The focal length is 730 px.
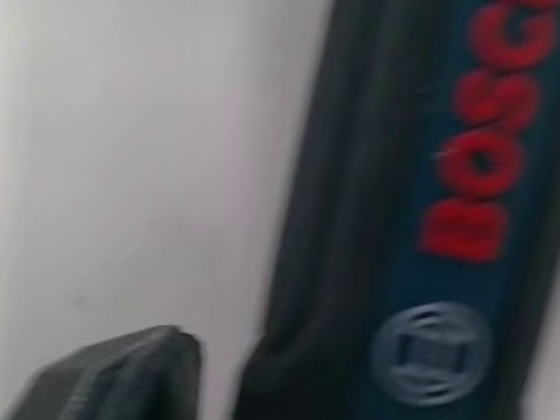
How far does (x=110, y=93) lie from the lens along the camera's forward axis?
102mm

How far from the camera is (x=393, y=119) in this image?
0.234ft

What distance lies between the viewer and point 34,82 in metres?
0.10

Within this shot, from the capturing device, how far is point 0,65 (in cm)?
10.3

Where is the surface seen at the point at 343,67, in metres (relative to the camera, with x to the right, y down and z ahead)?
(0.007, -0.014, 0.076)

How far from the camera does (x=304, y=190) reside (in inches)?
3.15

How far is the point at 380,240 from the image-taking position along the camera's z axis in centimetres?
7.2

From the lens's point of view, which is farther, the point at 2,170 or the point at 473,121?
the point at 2,170

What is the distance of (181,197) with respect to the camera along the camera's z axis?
101 millimetres

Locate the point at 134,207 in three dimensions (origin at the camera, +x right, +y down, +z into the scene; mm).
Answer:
(-19, 0, 102)

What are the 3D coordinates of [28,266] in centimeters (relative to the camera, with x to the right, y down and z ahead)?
(-3.4, 0.8, 10.6)

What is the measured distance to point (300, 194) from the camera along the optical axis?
8.1 centimetres

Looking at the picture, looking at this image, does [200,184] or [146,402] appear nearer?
[146,402]

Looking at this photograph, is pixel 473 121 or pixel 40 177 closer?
pixel 473 121

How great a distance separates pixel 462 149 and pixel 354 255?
0.01 m

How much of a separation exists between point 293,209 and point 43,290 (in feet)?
0.14

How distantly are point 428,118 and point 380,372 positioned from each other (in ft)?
0.08

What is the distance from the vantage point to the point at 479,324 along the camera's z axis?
71 millimetres

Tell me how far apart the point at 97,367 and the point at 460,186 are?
4.0cm
